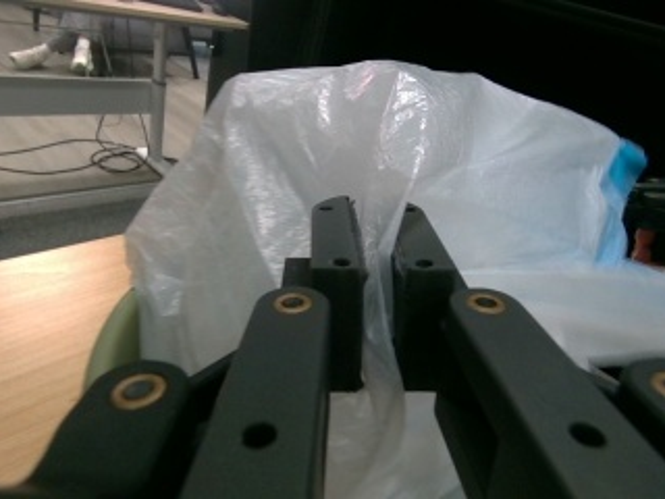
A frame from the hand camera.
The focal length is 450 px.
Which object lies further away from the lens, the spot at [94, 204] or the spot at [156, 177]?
the spot at [156, 177]

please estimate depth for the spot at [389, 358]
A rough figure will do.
0.1 m

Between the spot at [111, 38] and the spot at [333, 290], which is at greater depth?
the spot at [111, 38]

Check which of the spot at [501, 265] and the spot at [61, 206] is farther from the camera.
the spot at [61, 206]

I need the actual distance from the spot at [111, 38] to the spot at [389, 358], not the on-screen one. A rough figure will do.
2.9 m

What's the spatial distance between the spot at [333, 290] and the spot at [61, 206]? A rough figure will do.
1.9 m

